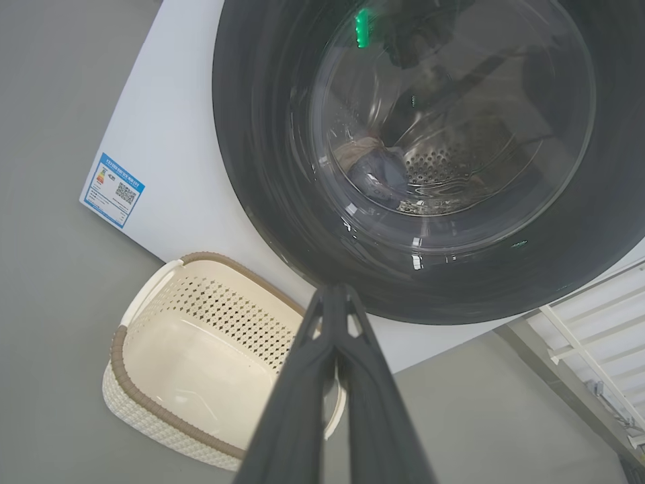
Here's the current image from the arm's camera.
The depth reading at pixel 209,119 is 39.3 cm.
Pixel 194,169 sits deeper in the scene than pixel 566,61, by 15.7 cm.
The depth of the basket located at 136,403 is 31.8 cm.
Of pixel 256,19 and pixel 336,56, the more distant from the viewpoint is pixel 336,56.
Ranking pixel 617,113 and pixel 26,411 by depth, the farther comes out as pixel 26,411.
